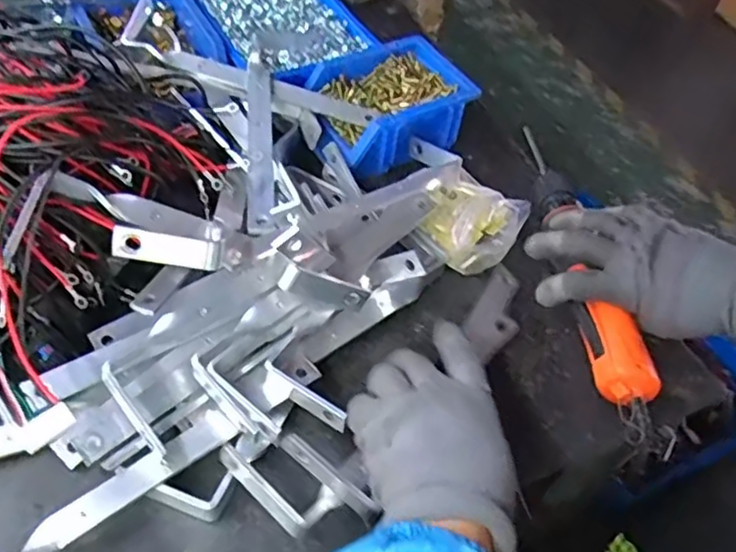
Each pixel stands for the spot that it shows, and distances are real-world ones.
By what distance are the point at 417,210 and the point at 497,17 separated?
2.144 meters

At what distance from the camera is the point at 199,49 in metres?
0.657

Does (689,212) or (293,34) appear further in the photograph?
(689,212)

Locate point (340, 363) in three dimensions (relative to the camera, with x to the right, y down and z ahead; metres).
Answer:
(-0.021, 0.067, 0.501)

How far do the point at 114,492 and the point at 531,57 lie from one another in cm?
224.1

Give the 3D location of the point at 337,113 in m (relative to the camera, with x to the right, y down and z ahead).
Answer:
(-0.028, -0.149, 0.602)

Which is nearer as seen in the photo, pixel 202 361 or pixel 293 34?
pixel 202 361

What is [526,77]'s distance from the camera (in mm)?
2182

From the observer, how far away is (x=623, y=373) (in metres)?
0.476

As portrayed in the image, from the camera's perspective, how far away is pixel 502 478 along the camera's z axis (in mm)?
364

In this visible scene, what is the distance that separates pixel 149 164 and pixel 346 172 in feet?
0.540

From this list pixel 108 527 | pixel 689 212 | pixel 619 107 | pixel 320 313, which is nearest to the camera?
pixel 108 527

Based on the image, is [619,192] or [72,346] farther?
[619,192]

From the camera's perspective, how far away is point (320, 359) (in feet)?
1.625

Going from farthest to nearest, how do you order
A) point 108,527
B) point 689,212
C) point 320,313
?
point 689,212
point 320,313
point 108,527

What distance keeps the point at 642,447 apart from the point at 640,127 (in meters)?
1.698

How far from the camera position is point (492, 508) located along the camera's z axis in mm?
339

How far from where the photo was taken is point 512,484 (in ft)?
1.198

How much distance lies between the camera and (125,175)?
48.2 centimetres

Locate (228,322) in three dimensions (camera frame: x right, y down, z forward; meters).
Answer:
(-0.103, 0.034, 0.485)

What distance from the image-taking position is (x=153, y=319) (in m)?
0.481

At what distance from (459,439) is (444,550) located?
0.073 m

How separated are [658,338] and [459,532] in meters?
0.269
